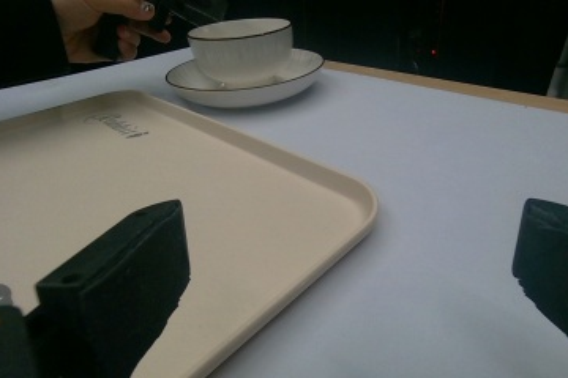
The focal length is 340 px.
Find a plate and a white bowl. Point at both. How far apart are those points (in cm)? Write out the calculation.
Plate: pixel (221, 98), depth ≈ 33.2 cm
White bowl: pixel (240, 48), depth ≈ 33.5 cm
Difference across the image ≈ 5.3 cm
Depth difference = 33.5 − 33.2 = 0.3 cm
Total distance = √(difference across the image² + depth difference²) = √(5.3² + 0.3²) = 5.3 cm
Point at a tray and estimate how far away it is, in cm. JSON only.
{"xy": [115, 153], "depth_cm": 28.9}
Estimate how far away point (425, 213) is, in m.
0.207
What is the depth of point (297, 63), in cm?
42.2
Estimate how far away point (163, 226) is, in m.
0.079
